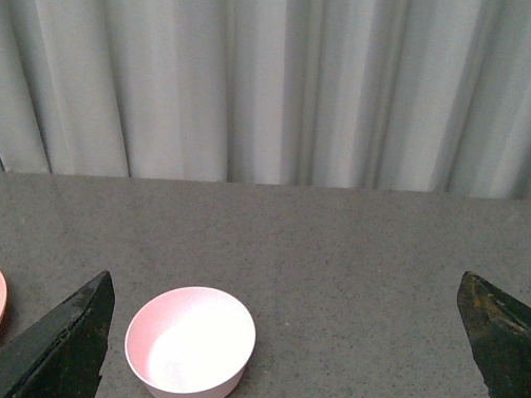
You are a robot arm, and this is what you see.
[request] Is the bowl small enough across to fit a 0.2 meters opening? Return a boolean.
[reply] True
